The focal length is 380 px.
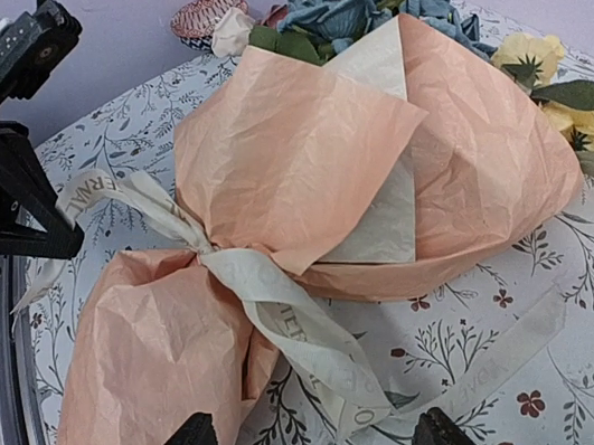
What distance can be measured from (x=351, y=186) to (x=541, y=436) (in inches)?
6.65

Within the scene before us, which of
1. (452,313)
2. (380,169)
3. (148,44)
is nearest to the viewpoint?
(380,169)

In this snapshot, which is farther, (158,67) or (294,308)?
(158,67)

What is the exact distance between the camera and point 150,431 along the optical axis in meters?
0.131

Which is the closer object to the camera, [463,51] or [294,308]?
[294,308]

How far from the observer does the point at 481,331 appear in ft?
0.655

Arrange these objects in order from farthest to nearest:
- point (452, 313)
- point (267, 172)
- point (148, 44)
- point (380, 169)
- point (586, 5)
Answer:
1. point (148, 44)
2. point (586, 5)
3. point (452, 313)
4. point (267, 172)
5. point (380, 169)

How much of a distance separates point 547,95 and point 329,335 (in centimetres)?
18.8

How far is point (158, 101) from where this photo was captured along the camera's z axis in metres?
0.447

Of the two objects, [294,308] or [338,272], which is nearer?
[294,308]

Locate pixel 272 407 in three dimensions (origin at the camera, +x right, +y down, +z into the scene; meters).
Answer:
(-0.014, 0.103, 0.196)

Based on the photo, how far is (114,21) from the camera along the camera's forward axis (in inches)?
18.49

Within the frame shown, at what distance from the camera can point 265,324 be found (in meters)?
0.148

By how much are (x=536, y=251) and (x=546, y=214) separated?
5.3 centimetres

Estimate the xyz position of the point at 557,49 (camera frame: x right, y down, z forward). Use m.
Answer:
(0.192, -0.131, 0.218)

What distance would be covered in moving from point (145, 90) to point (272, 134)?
0.392 meters

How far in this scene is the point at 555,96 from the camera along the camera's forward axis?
184 mm

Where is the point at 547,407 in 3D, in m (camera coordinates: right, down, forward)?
(0.138, 0.102, 0.161)

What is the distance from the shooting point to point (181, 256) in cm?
19.2

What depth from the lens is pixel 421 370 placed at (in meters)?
0.194

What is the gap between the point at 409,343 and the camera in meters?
0.205

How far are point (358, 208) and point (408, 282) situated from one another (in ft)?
0.218

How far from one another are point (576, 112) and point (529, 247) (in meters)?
0.097
